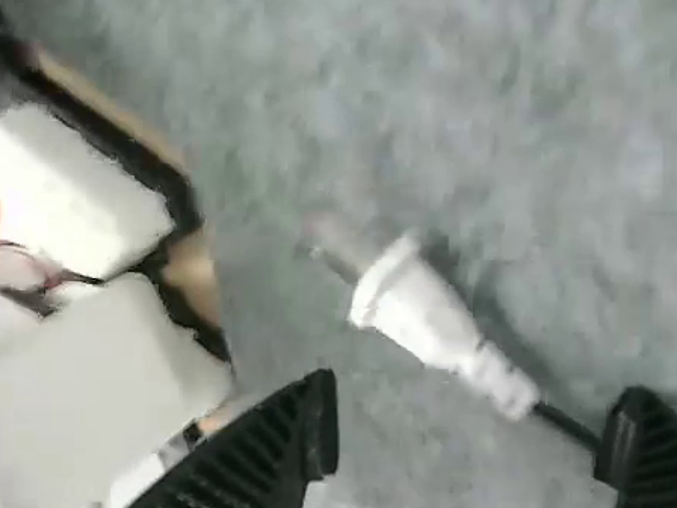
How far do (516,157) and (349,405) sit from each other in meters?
0.094

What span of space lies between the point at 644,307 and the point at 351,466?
11.3cm

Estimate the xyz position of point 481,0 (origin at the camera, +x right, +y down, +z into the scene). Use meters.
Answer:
(0.022, -0.039, 0.106)

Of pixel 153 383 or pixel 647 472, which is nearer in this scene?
pixel 647 472

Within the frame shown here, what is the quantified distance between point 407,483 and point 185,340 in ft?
0.246

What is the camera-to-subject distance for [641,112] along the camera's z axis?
3.88 inches

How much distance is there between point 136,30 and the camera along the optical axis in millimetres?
161

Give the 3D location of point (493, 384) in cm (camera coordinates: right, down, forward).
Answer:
(3.0, 2.6, 13.0)

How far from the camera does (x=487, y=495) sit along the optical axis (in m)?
0.166

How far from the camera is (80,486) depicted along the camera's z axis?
16.9cm

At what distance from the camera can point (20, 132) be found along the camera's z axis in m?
0.193

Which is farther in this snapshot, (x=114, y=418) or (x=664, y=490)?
(x=114, y=418)

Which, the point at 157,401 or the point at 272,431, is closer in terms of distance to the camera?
the point at 272,431

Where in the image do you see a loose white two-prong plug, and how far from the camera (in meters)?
(420, 321), 0.128 meters

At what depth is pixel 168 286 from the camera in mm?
212

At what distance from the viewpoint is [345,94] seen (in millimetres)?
132

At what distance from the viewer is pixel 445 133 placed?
0.122m

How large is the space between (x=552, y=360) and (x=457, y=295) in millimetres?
23
